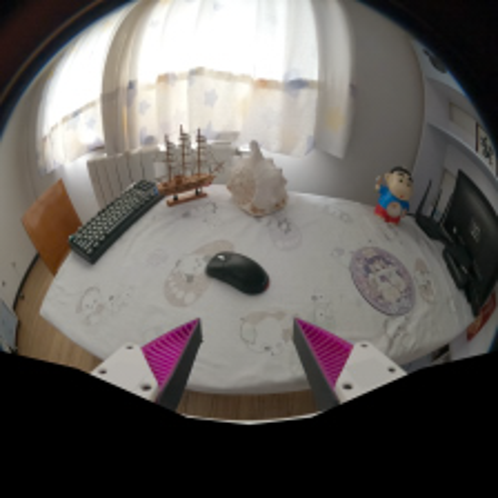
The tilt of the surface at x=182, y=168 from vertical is 2°.
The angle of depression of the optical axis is 44°.
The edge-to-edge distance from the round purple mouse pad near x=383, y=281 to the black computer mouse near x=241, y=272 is 8.2 in.
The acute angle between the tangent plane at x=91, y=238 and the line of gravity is 85°.
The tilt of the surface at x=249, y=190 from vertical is 12°.
